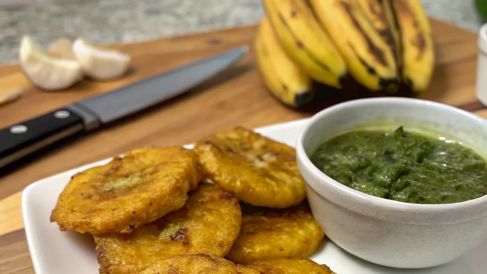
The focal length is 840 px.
- depth check: the spot at pixel (340, 200) vs the peeled garlic clove at (47, 67), which is farther
- The peeled garlic clove at (47, 67).
- depth check: the spot at pixel (400, 129) vs the bowl rim at (403, 207), which is farther
- The spot at pixel (400, 129).
- depth check: the spot at pixel (263, 194) vs the spot at pixel (307, 57), which is farther
- The spot at pixel (307, 57).
- distance from the bowl rim at (403, 207) to the peeled garlic clove at (47, 67) (centimetres)?
- Approx. 30 cm.
